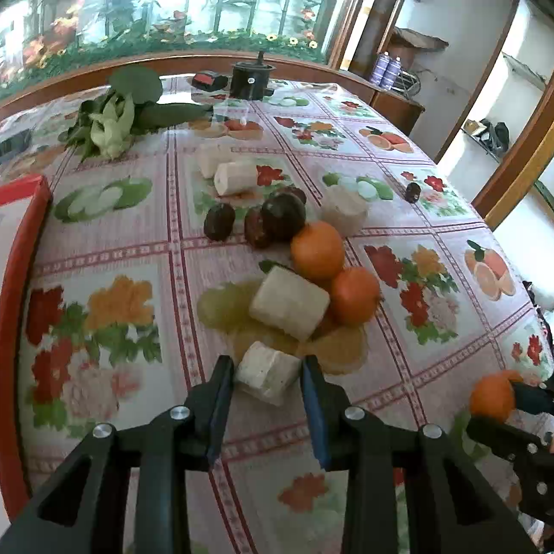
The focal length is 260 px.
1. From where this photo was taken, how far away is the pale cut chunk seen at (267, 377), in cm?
11 centimetres, roughly.
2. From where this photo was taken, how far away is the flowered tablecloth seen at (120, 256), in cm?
15 centimetres, roughly.
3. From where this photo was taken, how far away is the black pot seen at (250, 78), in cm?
30 centimetres, roughly.
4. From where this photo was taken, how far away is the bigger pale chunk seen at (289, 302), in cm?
13 centimetres, roughly.
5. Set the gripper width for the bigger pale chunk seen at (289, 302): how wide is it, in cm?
Something like 4 centimetres.
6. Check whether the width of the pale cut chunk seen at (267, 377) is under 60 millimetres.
yes
